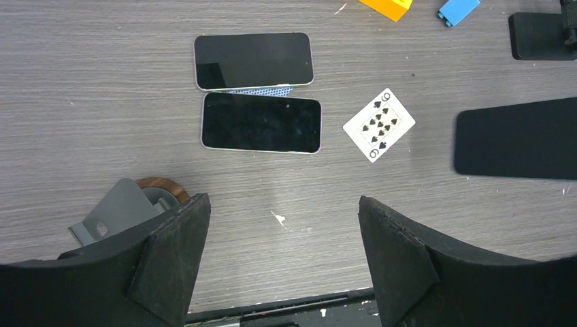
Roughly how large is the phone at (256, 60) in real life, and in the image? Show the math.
Real size ≈ 14.5 cm
Edge pixels: (195, 63), (311, 58)
Size in the image = √((311 − 195)² + (63 − 58)²) = 116 px
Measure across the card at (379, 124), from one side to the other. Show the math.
Real size ≈ 6.3 cm
Edge pixels: (364, 107), (394, 142)
Size in the image = √((394 − 364)² + (142 − 107)²) = 46 px
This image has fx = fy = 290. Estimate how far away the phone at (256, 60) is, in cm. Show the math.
Depth = focal length × real size ÷ size in the image = 290 × 14.5 ÷ 116 = 36.2 cm
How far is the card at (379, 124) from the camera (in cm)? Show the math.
Depth = focal length × real size ÷ size in the image = 290 × 6.3 ÷ 46 = 39.7 cm
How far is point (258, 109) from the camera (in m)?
0.36
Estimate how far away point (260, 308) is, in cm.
35.5
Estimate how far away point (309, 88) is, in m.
0.38
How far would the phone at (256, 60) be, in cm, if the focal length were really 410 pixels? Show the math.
Depth = focal length × real size ÷ size in the image = 410 × 14.5 ÷ 116 = 51.2 cm
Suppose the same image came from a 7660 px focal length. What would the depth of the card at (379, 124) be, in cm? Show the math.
Depth = focal length × real size ÷ size in the image = 7660 × 6.3 ÷ 46 = 1049.1 cm
